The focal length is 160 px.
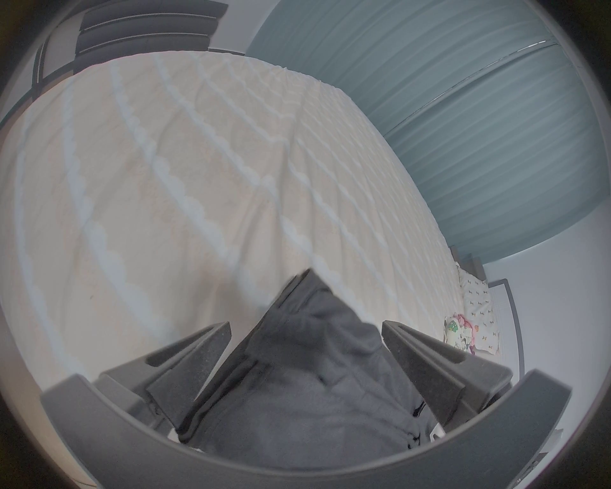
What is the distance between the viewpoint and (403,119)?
0.958 metres

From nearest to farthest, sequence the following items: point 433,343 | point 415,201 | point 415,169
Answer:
1. point 433,343
2. point 415,201
3. point 415,169

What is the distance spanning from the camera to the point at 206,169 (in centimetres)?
14.1

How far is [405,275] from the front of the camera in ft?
1.073

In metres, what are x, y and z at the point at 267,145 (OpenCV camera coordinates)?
(-0.051, -0.135, 0.202)

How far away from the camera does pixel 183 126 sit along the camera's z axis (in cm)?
13.7

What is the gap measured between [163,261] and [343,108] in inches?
32.75

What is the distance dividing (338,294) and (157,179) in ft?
0.721

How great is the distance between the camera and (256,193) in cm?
15.8

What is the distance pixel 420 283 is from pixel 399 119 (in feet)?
4.255

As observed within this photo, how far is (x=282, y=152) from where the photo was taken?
0.643 ft

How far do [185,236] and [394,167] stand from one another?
850 mm

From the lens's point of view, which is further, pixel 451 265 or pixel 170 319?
pixel 451 265

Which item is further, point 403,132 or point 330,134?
point 403,132

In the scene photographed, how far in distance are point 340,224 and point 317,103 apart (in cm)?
43.3

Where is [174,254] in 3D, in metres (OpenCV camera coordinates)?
(-0.096, 0.008, 0.103)

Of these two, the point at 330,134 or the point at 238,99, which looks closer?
the point at 238,99

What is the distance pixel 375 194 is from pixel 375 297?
24.9 cm

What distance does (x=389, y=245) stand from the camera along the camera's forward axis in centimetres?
31.9

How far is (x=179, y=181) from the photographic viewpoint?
4.75 inches

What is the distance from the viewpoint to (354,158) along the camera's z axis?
1.251ft

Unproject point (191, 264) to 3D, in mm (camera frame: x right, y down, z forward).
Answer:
(-85, 15, 109)

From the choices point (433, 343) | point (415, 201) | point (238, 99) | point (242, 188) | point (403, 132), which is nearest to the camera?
point (433, 343)
